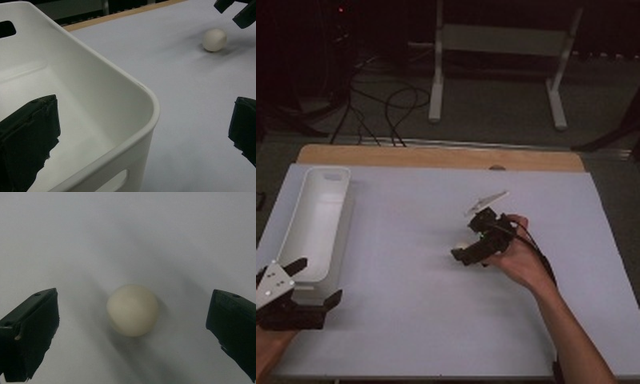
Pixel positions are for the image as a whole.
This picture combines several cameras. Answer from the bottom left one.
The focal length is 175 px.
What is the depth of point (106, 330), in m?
0.156
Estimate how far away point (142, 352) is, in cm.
15.0
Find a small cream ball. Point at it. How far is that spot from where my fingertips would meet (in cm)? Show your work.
Where the fingertips would meet: at (128, 297), depth ≈ 11.2 cm
Small cream ball: at (132, 310), depth ≈ 12.3 cm
Forward = object depth − fingertip depth = 12.3 − 11.2 = 1.1 cm
Right of the fingertips ≈ 0.3 cm
Down from the fingertips ≈ 0.9 cm
Total distance = √(forward² + right² + down²) = √(1.1² + 0.3² + 0.9²) = 1.5 cm
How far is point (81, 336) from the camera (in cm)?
15.6
